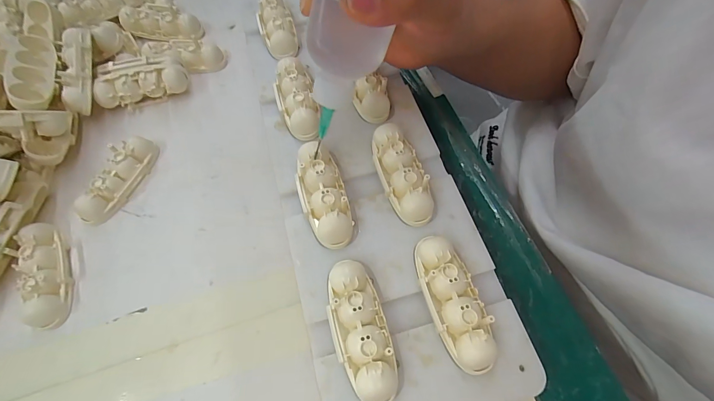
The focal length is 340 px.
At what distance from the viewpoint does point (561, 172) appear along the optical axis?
24.1 cm

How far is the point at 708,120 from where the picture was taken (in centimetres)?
14.8

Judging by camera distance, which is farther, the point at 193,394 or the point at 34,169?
the point at 34,169

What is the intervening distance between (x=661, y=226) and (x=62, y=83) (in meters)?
0.368

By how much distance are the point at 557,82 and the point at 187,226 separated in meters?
0.323

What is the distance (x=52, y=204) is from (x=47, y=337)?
8.5 cm

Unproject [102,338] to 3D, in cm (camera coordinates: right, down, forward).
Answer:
(-13.6, 7.4, 18.2)

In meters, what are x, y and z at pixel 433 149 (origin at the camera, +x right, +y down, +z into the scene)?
(0.047, -0.031, 0.209)

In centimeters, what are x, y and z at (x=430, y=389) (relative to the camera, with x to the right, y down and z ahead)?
(3.3, 8.4, 15.0)

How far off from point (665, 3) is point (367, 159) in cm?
16.6

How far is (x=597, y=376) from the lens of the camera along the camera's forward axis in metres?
0.168

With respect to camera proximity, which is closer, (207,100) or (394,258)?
(394,258)

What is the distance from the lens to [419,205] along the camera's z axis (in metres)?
0.179

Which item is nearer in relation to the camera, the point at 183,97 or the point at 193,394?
the point at 193,394

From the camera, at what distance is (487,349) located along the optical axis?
145 millimetres

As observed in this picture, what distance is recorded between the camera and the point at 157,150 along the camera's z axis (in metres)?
0.234

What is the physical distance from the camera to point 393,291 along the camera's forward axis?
0.171m

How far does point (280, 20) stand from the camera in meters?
0.241

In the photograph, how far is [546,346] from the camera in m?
0.175

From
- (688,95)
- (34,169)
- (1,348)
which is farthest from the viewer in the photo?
(34,169)

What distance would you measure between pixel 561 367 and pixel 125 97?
1.036ft

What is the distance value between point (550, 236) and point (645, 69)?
11.2 cm

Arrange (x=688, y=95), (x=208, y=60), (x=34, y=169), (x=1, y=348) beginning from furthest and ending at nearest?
(x=208, y=60), (x=34, y=169), (x=1, y=348), (x=688, y=95)
